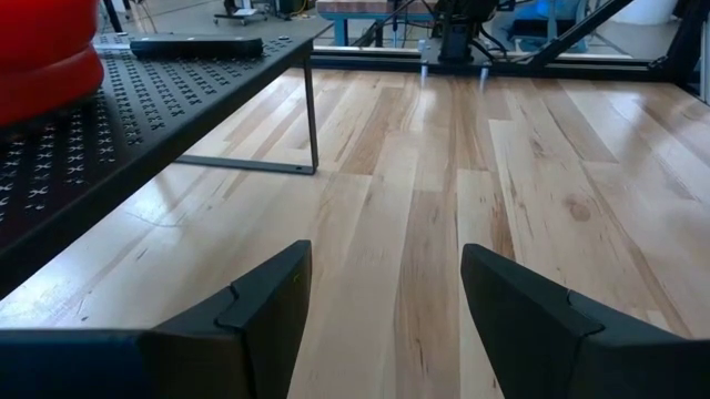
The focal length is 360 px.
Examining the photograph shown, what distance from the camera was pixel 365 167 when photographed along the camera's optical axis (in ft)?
1.330

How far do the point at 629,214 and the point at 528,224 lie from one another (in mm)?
96

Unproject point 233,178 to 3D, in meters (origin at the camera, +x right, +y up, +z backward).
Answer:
(-0.137, 0.026, -0.397)

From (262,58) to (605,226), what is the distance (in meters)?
0.321

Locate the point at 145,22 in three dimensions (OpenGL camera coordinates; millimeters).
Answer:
(-2160, 1839, -3635)

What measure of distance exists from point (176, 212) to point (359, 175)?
18.8 cm

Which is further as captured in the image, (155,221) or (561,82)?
(561,82)

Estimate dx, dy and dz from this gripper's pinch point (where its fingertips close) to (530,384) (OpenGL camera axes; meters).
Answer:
(0.025, -0.018, 0.037)

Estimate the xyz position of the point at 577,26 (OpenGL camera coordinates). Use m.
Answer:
(0.361, 0.290, -0.583)

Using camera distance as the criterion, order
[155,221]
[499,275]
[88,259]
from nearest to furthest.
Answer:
1. [499,275]
2. [88,259]
3. [155,221]

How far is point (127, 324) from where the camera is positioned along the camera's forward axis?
0.812 ft

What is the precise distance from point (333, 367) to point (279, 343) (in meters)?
0.159

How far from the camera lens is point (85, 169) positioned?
14.6cm

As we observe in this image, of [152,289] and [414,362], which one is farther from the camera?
[152,289]

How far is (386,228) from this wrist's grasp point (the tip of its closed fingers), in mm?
212

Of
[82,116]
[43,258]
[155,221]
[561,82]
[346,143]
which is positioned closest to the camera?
[43,258]

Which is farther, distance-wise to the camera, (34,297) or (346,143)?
(346,143)

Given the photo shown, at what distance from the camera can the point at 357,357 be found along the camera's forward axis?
22.3 cm

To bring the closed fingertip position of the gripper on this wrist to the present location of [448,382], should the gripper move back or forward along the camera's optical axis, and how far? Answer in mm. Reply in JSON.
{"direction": "forward", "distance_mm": 96}

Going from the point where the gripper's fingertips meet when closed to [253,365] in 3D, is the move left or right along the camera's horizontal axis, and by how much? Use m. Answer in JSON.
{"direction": "left", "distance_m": 0.028}

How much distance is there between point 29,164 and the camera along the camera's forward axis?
15.0cm

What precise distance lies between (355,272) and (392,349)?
0.233 ft

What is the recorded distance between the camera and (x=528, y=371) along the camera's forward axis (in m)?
0.073

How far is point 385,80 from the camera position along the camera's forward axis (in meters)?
0.644

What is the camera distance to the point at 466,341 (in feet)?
0.742

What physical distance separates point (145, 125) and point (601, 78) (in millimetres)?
701

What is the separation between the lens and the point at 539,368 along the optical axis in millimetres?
70
